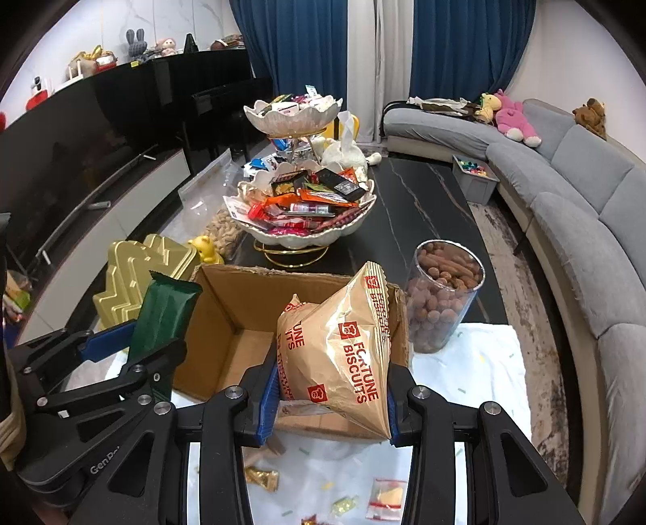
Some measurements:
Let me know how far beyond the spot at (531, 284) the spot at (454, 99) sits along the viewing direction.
77.6 cm

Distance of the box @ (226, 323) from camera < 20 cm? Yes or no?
No

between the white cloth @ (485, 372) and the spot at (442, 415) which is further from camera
The white cloth @ (485, 372)

